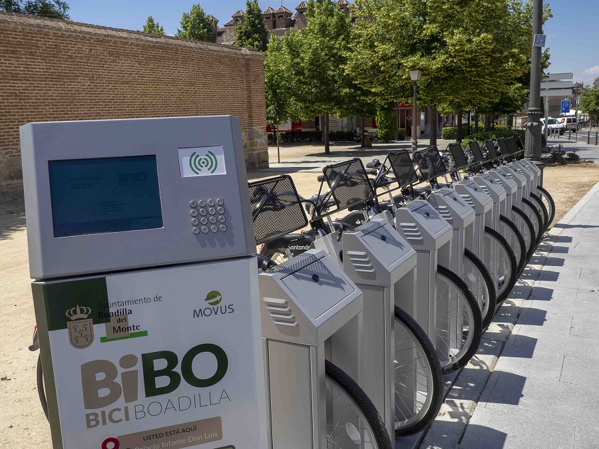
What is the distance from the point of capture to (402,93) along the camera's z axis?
22.0 metres

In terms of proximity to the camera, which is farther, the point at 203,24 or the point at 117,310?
the point at 203,24

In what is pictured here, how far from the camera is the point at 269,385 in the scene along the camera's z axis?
82.9 inches

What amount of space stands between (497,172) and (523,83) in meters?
26.3

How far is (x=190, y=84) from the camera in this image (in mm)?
17953

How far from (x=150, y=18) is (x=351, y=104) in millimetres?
27930

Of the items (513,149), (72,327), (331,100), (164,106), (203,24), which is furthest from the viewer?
(203,24)

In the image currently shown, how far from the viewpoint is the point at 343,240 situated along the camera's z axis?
105 inches

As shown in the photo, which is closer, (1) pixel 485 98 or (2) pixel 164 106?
(2) pixel 164 106

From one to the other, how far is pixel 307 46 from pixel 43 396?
25642mm

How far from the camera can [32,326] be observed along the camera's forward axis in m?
4.98

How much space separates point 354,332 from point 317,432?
44 cm

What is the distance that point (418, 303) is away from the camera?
325 cm

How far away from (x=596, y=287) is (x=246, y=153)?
1642 centimetres

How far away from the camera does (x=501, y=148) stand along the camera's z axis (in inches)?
277

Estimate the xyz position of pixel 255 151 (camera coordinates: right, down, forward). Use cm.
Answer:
(-160, -263, 2038)

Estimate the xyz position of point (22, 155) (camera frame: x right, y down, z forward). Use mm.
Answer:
(-777, -192, 1581)

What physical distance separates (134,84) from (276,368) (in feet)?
50.8

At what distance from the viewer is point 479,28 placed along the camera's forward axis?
19641mm

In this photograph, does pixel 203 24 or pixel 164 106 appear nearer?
pixel 164 106

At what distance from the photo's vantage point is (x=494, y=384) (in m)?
3.52

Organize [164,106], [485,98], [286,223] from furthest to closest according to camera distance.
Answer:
[485,98], [164,106], [286,223]

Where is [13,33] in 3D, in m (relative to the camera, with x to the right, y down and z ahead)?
(-6.56, -4.38, 12.91)
